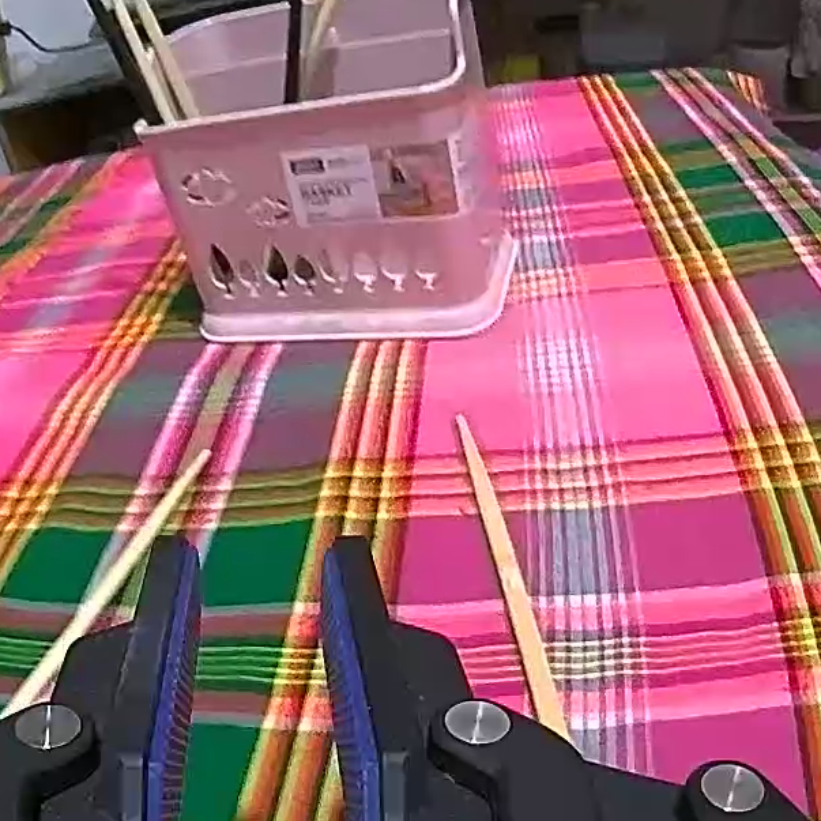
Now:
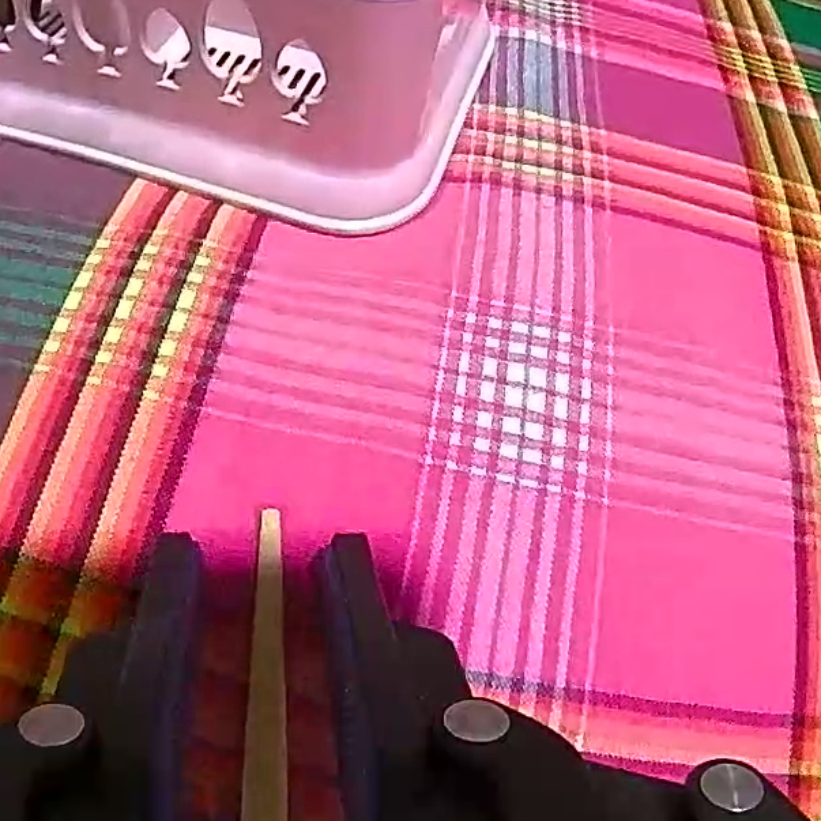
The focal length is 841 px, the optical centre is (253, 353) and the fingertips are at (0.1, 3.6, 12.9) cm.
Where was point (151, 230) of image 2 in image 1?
[375, 359]
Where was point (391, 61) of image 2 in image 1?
[462, 248]
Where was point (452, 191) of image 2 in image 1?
[511, 309]
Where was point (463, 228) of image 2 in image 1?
[519, 324]
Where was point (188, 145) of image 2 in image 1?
[383, 317]
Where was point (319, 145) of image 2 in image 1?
[442, 298]
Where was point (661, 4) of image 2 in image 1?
[606, 201]
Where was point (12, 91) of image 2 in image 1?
[289, 316]
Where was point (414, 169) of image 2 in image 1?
[488, 299]
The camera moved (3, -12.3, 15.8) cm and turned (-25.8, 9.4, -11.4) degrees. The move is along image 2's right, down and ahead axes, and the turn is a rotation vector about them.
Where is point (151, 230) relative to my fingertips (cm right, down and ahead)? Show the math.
In image 1: (375, 359)
Lens distortion: small
Corrected for the turn = (375, 359) rotated by (25.8, -9.4, 11.4) degrees = (277, -29)
Shift in y = -29 − 230 = -259 px
Pixels from centre = -29 − 353 = -382 px
Depth = (focal length × move down − pixels from centre × move ahead) ÷ shift = (841 × (-12.3) − (-382) × 15.8) ÷ (-259) = (-10344.3 − (-6035.6)) ÷ (-259) = -4308.7 ÷ (-259) = 16.6 cm
Right of the camera = (x − centre x) × depth ÷ focal length = (151 − 253) × 16.6 ÷ 841 = -2.0 cm
Down from the camera = (y − centre y) × depth ÷ focal length = (230 − 353) × 16.6 ÷ 841 = -2.4 cm
Offset = (right, down, depth) − fingertips = (-2.0, -2.4, 16.6) − (0.1, 3.6, 12.9) = (-2.1, -6.0, 3.7) cm
Between the fingers? no
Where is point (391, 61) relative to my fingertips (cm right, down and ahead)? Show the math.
In image 1: (462, 248)
Lens distortion: too large to triangulate
Estimated depth ≈ 13.8 cm
Right of the camera ≈ 2.4 cm
Down from the camera ≈ -5.1 cm
Offset = (right, down, depth) − fingertips = (2.4, -5.1, 13.8) − (0.1, 3.6, 12.9) = (2.3, -8.7, 0.9) cm
Between the fingers? no
